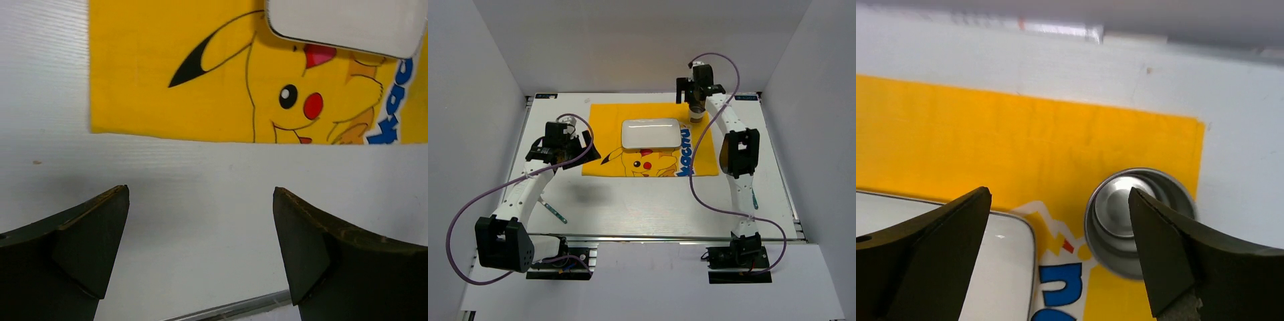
camera range to point (1254, 133) - 0.247 metres
camera-nearest of point (1153, 293) and point (866, 94) - point (1153, 293)
point (961, 12) or point (1208, 300) nearer camera - point (1208, 300)
point (870, 112) distance from lens - 0.278 metres
point (1157, 94) range from camera - 0.255 metres
